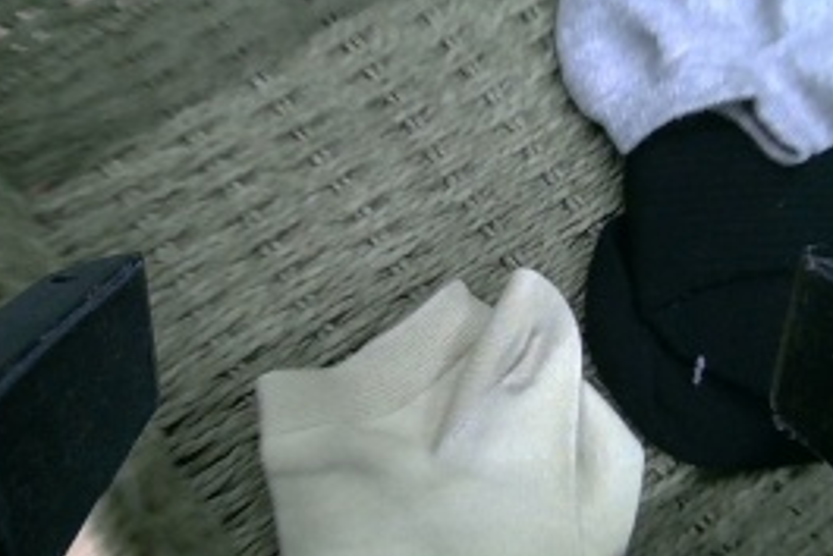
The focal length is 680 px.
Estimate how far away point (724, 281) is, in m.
0.190
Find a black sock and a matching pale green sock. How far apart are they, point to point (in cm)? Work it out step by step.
Black sock: pixel (711, 331), depth ≈ 18.8 cm
Matching pale green sock: pixel (454, 472), depth ≈ 17.0 cm
Gap in the image plane ≈ 8.0 cm
Depth gap = 18.8 − 17.0 = 1.8 cm
Straight-line distance = √(gap in the image plane² + depth gap²) = √(8.0² + 1.8²) = 8.2 cm
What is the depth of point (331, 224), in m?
0.197
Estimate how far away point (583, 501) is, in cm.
17.8
